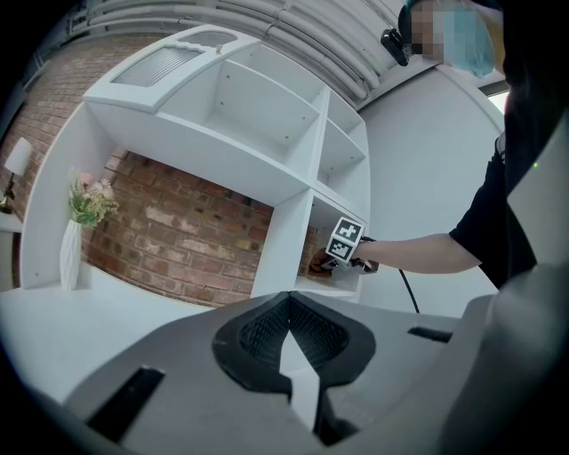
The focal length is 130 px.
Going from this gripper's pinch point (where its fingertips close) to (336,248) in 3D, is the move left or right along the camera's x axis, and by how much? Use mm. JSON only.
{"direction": "right", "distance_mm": 115}

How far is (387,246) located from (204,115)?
2.409ft

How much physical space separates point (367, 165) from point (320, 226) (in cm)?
34.9

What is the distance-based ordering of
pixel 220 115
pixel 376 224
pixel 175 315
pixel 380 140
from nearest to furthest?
pixel 175 315, pixel 220 115, pixel 376 224, pixel 380 140

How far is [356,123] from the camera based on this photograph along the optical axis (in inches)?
24.78

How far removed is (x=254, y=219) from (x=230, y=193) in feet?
0.497

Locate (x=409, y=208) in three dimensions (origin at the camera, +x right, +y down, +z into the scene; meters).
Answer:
(0.680, -0.101, 0.588)

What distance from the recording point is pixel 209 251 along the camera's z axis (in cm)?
46.9

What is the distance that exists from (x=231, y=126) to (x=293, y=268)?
61.7 centimetres

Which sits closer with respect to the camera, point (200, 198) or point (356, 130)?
point (200, 198)

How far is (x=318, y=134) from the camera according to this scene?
376mm

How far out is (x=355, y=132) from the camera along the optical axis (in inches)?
24.95

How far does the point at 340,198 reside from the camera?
0.385 m

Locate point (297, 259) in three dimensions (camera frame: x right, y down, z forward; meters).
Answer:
(0.025, 0.075, 0.297)

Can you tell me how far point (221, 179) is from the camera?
1.314 feet

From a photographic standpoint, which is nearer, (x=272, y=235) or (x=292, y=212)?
(x=292, y=212)

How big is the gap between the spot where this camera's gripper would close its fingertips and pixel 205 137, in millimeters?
320

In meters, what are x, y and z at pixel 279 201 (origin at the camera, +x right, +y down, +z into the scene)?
(-0.023, -0.089, 0.465)

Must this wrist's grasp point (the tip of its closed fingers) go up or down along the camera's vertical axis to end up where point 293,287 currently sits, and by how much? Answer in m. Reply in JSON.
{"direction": "down", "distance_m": 0.082}

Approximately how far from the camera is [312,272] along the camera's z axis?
18.28 inches

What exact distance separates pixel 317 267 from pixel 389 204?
64.2 centimetres

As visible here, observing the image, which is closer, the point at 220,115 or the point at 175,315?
the point at 175,315

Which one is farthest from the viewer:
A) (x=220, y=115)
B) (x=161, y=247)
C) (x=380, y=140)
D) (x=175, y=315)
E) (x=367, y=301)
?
(x=380, y=140)

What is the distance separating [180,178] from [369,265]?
0.715 meters

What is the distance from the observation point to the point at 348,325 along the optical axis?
0.184 feet

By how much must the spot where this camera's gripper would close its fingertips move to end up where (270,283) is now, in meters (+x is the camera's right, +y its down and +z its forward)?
(-0.051, 0.103, 0.245)

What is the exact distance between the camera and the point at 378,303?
576 mm
